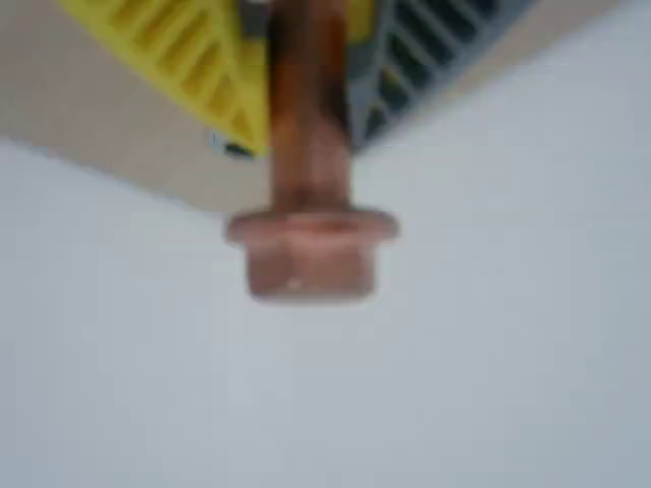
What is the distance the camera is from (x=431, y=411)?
0.440 m

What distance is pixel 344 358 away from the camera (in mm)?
422

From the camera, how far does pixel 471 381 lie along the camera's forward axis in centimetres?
43.5

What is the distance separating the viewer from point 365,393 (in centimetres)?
43.3

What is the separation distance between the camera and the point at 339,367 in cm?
42.5

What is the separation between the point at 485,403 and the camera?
1.447 ft

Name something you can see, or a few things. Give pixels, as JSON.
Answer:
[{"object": "bolt", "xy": [310, 183]}]
